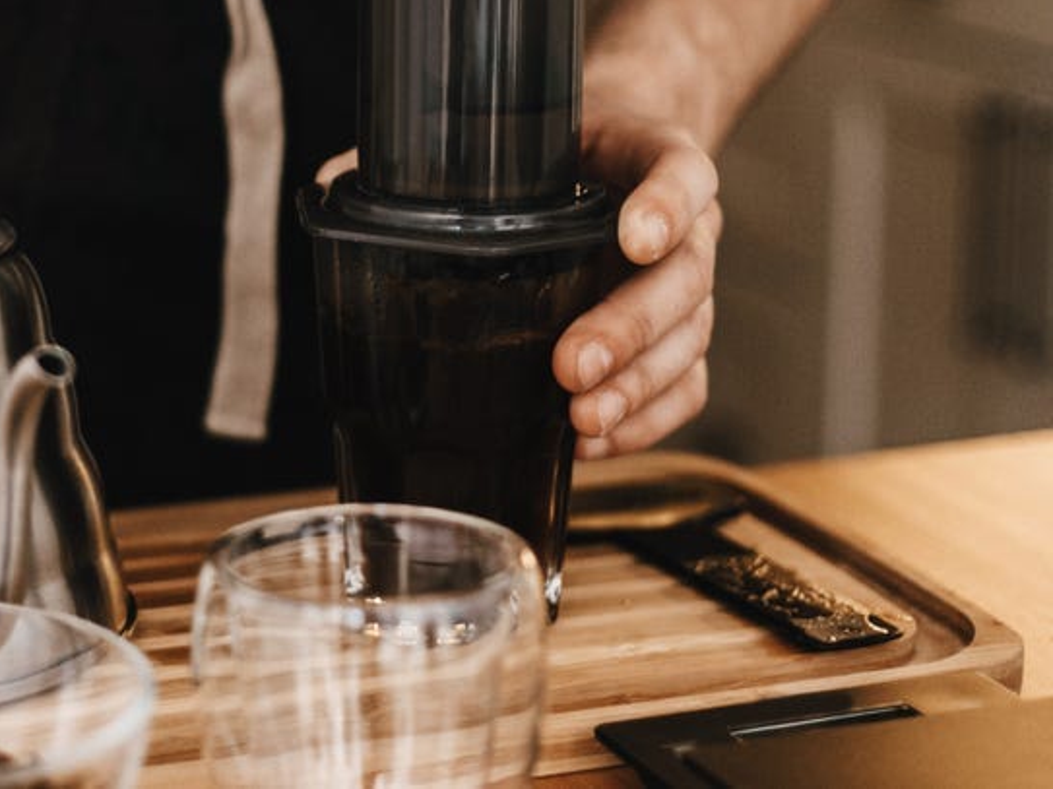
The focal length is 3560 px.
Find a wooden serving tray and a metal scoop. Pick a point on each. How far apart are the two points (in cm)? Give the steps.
Wooden serving tray: pixel (590, 640), depth ≈ 111.1 cm
Metal scoop: pixel (720, 557), depth ≈ 117.1 cm
Difference across the image ≈ 5.3 cm
Depth difference = 117.1 - 111.1 = 6.0 cm
Distance = √(difference across the image² + depth difference²) = √(5.3² + 6.0²) = 8.0 cm
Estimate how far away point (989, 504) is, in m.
1.28
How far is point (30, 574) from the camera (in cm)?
106.5
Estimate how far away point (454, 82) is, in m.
1.03
